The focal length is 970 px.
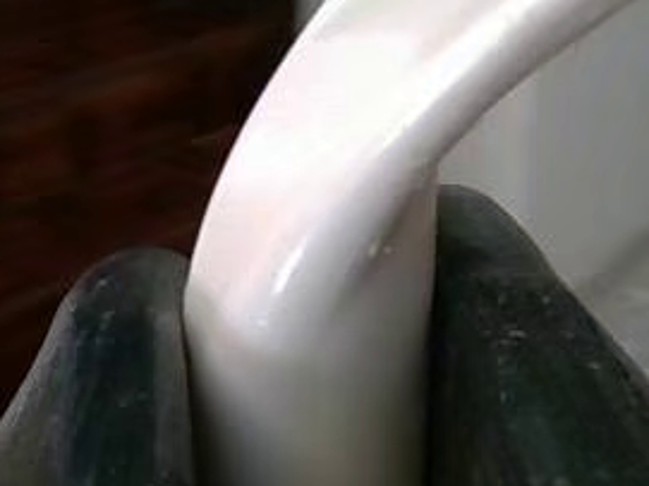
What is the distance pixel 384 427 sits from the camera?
0.237 ft

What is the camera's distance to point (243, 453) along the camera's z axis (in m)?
0.073

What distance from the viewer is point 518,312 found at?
69mm

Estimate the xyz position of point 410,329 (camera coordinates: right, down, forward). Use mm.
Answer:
(6, 6, 70)

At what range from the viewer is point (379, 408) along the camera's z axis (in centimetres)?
7.1

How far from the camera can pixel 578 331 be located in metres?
0.069

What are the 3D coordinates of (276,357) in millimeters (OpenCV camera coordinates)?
(-3, 8, 67)

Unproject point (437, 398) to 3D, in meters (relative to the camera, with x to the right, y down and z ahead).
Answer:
(0.008, 0.012, 0.073)

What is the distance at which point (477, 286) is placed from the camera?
0.072m

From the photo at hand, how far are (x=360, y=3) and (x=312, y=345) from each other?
0.086ft

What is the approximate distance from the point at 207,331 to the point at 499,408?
2.1 centimetres

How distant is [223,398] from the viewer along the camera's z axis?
0.233ft

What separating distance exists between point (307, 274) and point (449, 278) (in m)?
0.013

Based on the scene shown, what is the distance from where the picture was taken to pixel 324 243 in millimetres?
65

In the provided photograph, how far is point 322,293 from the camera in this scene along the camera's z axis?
0.215 feet
